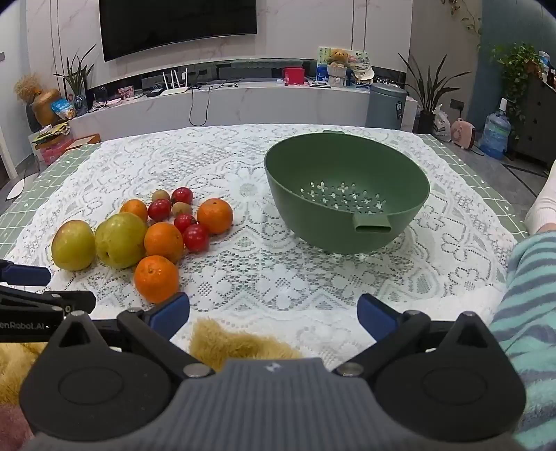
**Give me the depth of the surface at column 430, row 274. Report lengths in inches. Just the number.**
10.4

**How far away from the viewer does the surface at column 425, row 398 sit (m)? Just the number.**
0.041

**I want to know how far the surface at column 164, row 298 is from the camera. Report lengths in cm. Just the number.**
23.1

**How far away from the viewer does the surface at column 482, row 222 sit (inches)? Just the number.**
13.3

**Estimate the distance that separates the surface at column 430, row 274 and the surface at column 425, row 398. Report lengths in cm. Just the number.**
27.0

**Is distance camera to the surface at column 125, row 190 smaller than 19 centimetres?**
no

